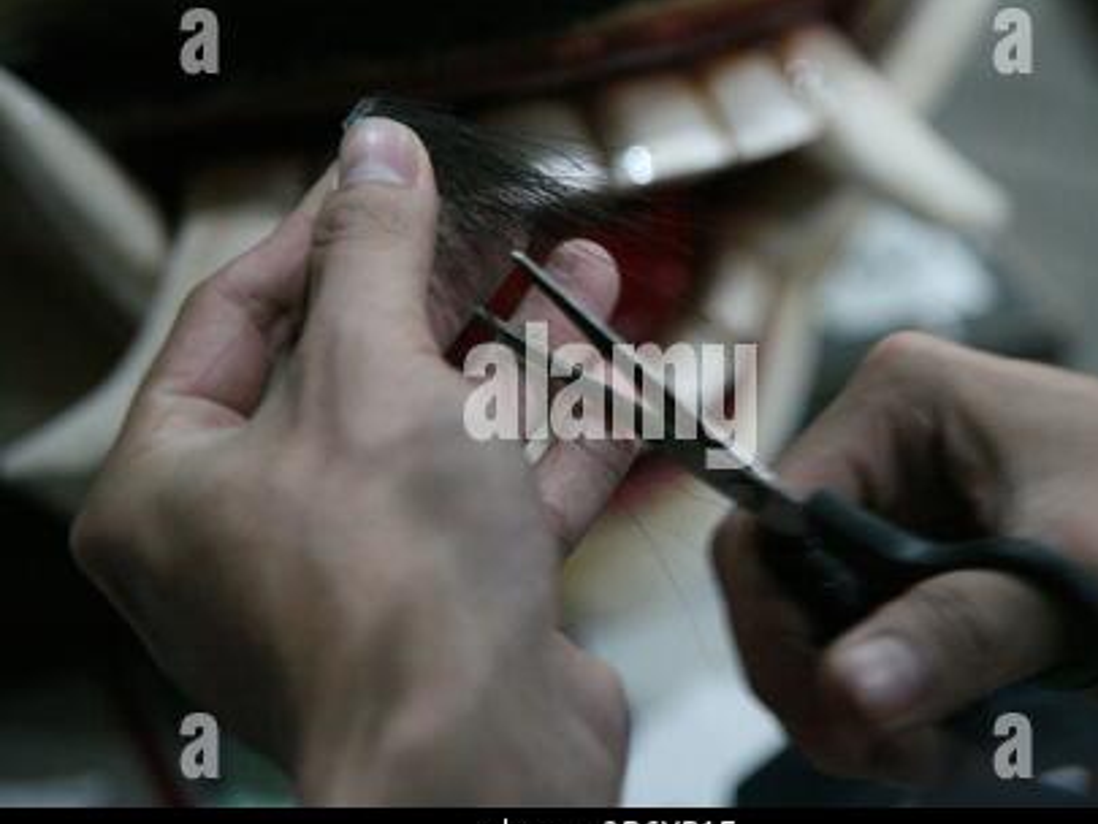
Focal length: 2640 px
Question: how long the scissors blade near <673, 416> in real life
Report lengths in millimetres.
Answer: 74

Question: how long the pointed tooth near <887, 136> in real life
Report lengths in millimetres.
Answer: 74

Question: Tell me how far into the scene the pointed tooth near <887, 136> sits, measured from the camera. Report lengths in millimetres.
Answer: 706

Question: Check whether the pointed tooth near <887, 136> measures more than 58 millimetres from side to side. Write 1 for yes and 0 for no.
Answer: 0

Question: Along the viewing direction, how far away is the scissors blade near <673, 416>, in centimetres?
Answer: 48.3

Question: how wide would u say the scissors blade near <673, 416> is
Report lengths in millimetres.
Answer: 10

